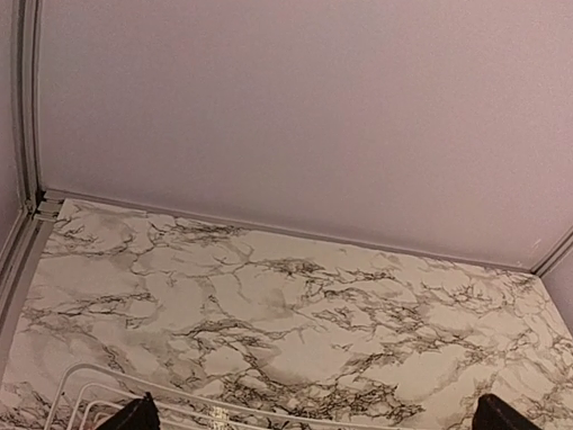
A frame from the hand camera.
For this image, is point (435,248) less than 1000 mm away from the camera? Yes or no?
Yes.
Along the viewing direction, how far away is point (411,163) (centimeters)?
60.8 cm.
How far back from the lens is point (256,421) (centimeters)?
39.5 cm.
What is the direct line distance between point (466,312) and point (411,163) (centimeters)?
31.1 cm.
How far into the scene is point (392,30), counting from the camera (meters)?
0.452 m.
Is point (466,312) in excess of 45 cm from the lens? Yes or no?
Yes.
